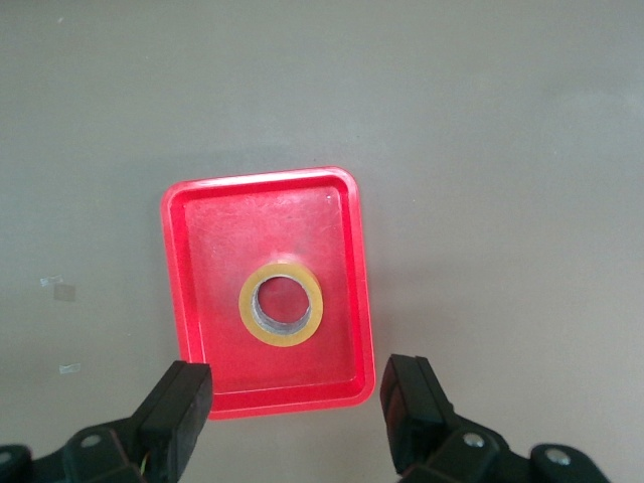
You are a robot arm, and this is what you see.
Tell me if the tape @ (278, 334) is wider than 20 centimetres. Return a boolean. False
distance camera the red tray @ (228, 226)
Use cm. Roughly 55.0 centimetres.
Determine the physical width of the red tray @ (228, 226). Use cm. The red tray @ (228, 226): about 26.3 centimetres.
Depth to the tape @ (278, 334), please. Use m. 0.527 metres, roughly.
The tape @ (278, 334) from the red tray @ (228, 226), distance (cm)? Looks like 16.5 centimetres.
